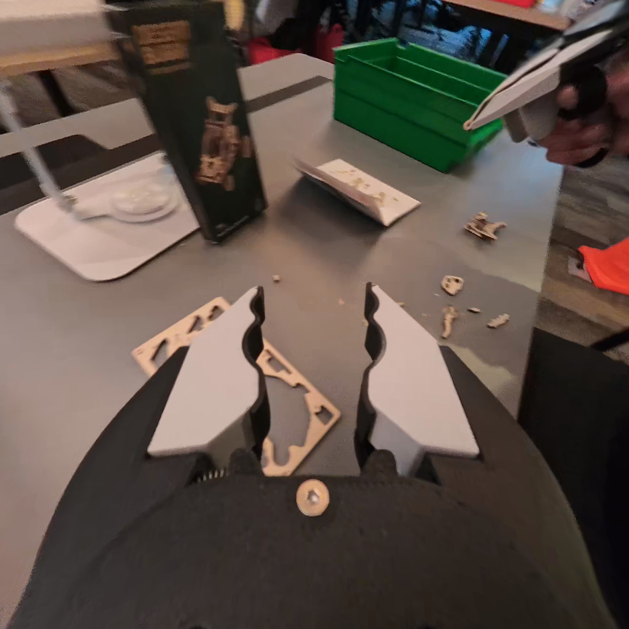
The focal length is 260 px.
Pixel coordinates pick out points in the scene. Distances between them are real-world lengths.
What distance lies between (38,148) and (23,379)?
1.240 ft

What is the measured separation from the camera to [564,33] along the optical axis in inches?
9.92

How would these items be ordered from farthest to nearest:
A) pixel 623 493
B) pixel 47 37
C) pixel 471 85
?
pixel 471 85
pixel 623 493
pixel 47 37

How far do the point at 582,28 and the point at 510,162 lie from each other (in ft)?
1.071

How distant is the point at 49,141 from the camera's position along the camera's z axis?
0.397 m

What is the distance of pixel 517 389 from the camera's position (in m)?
0.251

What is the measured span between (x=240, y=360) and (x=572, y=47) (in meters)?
0.371

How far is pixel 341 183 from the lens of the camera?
0.964 feet

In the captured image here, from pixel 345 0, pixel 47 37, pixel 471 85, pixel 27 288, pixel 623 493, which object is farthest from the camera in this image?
pixel 345 0

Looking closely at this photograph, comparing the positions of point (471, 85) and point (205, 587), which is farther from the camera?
point (471, 85)

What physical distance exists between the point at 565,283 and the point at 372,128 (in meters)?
1.475

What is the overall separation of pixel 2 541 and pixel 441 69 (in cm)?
86.1

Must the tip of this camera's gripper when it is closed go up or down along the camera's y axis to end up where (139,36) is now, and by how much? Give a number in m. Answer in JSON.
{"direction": "up", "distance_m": 0.181}

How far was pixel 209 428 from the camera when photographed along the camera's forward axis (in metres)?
0.065

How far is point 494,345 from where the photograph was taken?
0.906 feet

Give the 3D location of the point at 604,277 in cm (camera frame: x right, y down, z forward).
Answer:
(148.5, -18.8, 134.9)

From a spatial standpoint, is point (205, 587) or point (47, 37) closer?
point (205, 587)

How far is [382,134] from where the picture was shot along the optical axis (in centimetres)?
49.7

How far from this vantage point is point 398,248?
0.345m

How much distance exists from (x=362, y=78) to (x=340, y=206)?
0.266 m

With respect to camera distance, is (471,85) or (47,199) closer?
(47,199)

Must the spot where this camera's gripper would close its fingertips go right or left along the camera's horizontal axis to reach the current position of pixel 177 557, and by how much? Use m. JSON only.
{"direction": "left", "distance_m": 0.022}

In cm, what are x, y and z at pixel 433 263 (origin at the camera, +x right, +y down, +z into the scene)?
(15.2, -6.5, 33.6)

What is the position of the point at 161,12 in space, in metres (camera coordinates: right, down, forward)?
(-0.111, -0.217, 0.190)

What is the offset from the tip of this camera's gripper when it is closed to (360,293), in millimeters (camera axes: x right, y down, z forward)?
(52, -8, 145)

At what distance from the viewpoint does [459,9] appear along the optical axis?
1.289m

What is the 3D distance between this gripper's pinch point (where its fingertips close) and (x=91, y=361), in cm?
21.0
